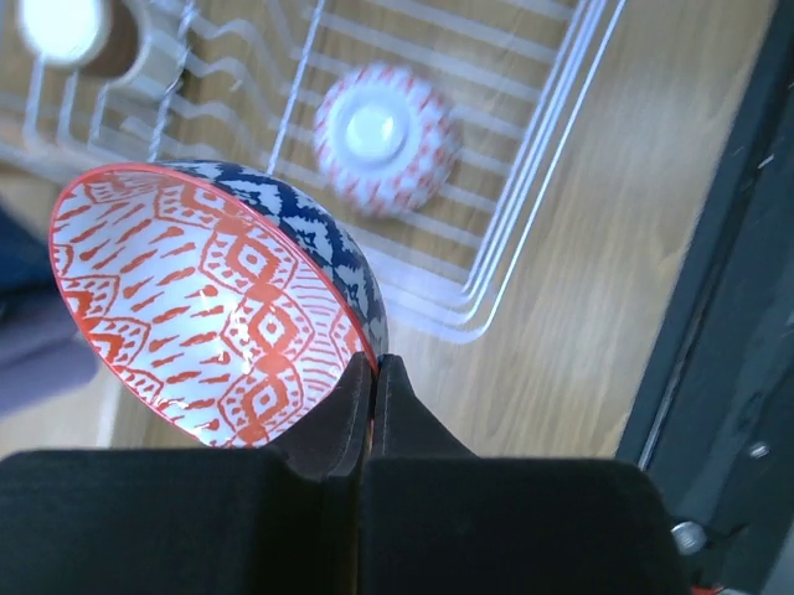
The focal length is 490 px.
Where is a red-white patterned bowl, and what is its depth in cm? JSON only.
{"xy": [387, 139], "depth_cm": 34.3}
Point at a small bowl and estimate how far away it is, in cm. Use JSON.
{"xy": [196, 294], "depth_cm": 18.2}
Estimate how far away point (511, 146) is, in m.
0.401
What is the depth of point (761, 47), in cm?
35.9
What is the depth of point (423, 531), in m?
0.031
